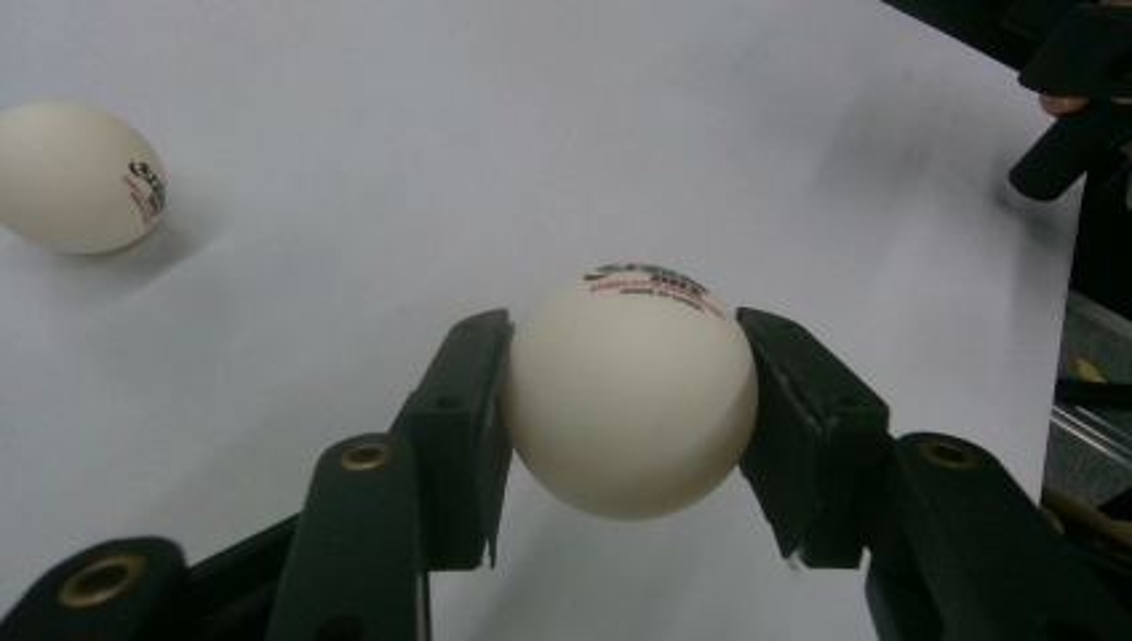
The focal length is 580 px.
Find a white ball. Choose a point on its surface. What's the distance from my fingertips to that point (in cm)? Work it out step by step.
Where the fingertips would meet: pixel (615, 359), depth ≈ 11.4 cm
White ball: pixel (628, 396), depth ≈ 6.9 cm
Forward = object depth − fingertip depth = 6.9 − 11.4 = -4.5 cm
Right of the fingertips ≈ -0.2 cm
Down from the fingertips ≈ 0.2 cm
Total distance = √(forward² + right² + down²) = √((-4.5)² + (-0.2)² + 0.2²) = 4.5 cm
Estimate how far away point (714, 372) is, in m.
0.07
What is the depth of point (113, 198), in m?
0.15
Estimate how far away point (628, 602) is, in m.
0.15
